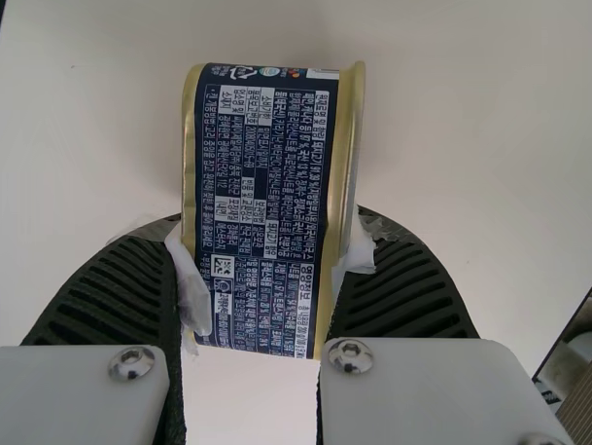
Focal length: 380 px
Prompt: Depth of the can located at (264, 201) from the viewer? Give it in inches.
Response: 3.8 in

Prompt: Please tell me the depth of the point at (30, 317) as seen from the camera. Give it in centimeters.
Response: 19.0 cm

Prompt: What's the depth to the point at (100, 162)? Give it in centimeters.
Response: 16.6 cm

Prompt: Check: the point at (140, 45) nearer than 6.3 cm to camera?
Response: No

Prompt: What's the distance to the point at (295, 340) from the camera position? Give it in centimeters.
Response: 10.6 cm

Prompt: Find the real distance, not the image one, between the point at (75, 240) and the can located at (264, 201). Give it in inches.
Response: 4.9 in

